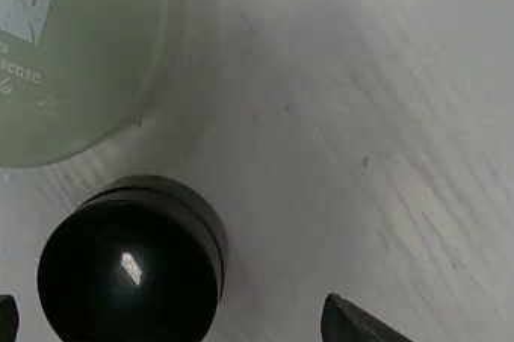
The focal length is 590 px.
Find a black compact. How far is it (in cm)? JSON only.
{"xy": [133, 265], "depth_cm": 14.0}
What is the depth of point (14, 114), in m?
0.138
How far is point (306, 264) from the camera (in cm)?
16.9
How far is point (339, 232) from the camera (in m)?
0.165
